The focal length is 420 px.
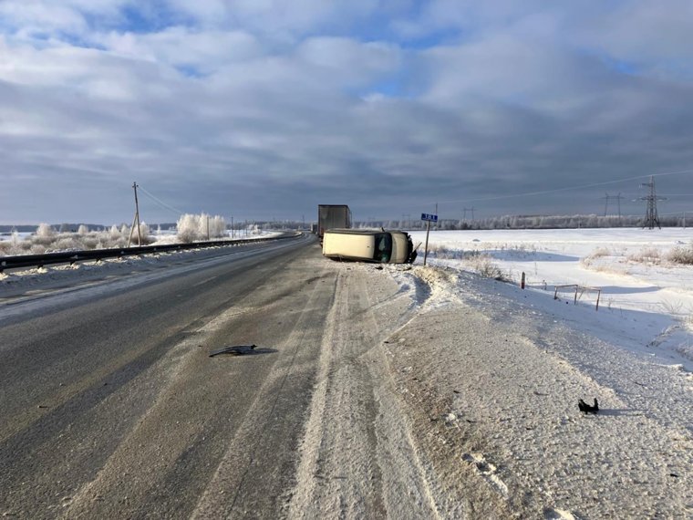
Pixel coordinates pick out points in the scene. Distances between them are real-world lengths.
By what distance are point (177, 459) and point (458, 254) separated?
3965 centimetres

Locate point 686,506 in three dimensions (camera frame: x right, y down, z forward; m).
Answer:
(2.05, 1.49, 2.51)

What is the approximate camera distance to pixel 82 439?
3.45 metres

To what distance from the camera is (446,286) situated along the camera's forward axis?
514 inches

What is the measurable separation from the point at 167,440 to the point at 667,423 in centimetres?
431

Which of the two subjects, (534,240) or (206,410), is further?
(534,240)

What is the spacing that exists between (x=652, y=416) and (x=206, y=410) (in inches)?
164

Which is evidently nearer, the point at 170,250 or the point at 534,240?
the point at 170,250

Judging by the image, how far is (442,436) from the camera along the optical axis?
11.3 ft

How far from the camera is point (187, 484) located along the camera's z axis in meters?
2.82

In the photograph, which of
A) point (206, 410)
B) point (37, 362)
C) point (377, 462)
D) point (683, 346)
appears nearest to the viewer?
point (377, 462)

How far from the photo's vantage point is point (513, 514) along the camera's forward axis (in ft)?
8.18

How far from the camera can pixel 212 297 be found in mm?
11023

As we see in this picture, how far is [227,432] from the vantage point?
3.56 metres

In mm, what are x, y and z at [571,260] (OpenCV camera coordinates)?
(20917, 42, 38625)

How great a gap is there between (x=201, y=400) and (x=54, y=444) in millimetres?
1275

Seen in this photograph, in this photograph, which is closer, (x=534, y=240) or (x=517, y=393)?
(x=517, y=393)

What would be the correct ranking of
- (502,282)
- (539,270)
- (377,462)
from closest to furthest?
(377,462)
(502,282)
(539,270)

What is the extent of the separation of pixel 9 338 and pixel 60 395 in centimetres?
336

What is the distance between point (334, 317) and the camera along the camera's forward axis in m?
8.66

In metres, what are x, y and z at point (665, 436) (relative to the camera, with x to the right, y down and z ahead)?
(2.60, 1.44, 3.39)

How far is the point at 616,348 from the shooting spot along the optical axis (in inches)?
265

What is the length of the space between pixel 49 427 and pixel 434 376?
12.7 feet
